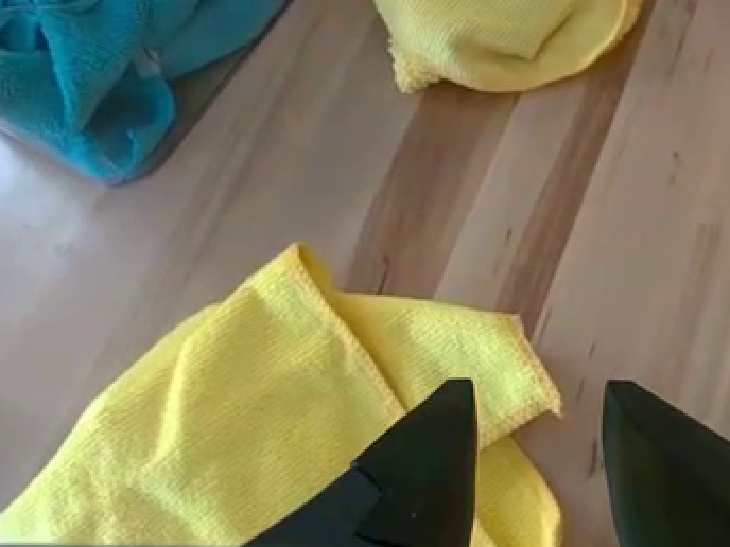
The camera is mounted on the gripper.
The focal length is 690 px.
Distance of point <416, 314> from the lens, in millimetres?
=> approximately 248 millimetres
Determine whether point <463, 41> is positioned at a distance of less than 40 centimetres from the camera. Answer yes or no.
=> yes
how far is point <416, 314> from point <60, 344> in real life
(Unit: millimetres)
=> approximately 170 millimetres
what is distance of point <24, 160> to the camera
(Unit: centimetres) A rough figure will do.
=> approximately 38 centimetres
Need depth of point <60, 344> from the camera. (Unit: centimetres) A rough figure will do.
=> approximately 33 centimetres
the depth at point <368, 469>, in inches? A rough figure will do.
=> approximately 3 inches
